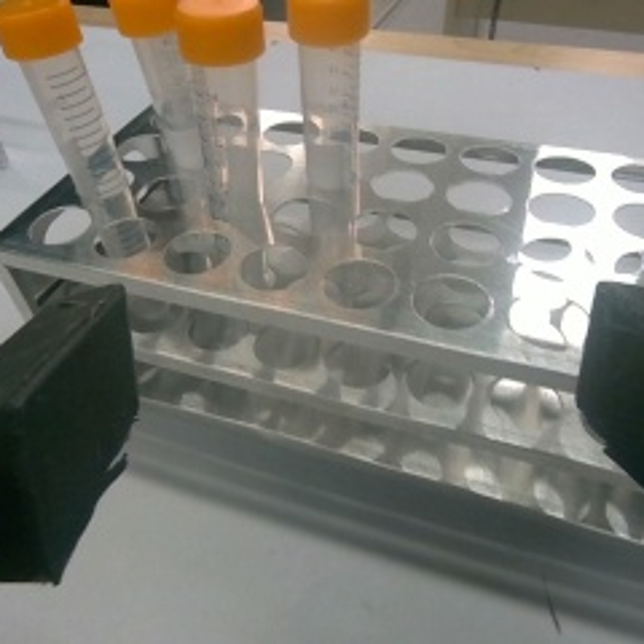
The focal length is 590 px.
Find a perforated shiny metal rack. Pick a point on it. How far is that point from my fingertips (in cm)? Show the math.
Where the fingertips would meet: at (362, 355), depth ~ 11.2 cm
Perforated shiny metal rack: at (406, 334), depth ~ 13.7 cm
Ahead = object depth - fingertip depth = 13.7 - 11.2 = 2.5 cm
Right of the fingertips ~ 1.2 cm
Down from the fingertips ~ -0.4 cm
Straight-line distance = sqrt(ahead**2 + right**2 + down**2) = sqrt(2.5**2 + 1.2**2 + (-0.4)**2) = 2.8 cm
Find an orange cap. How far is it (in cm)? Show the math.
Position in the image: (216, 38)
Edge pixels: (178, 33), (264, 33)
Size in pixels = 264 - 178 = 86 px
Real size ~ 2.0 cm
Depth = focal length * real size / size in pixels = 590 * 2.0 / 86 = 13.7 cm
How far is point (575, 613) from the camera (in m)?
0.162
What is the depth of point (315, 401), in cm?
16.5
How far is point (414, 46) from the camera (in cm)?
49.6
